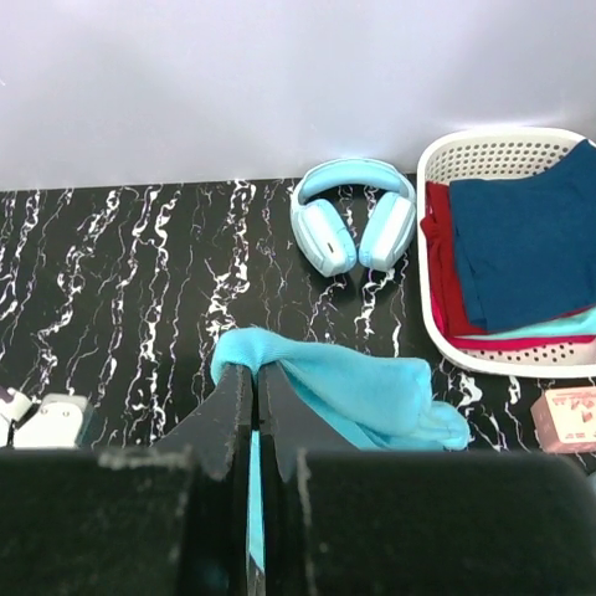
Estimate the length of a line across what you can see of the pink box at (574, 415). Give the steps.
Real size ≈ 6.7 cm
Edges: (572, 389), (577, 451)
Size in pixels = √((577 - 572)² + (451 - 389)²) = 62 px
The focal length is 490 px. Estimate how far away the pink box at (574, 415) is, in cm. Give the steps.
Depth = focal length · real size / size in pixels = 490 · 6.7 / 62 = 53.0 cm
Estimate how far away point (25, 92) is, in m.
0.69
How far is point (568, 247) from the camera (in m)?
0.58
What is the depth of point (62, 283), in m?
0.80
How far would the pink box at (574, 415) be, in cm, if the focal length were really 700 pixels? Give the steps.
Depth = focal length · real size / size in pixels = 700 · 6.7 / 62 = 75.6 cm
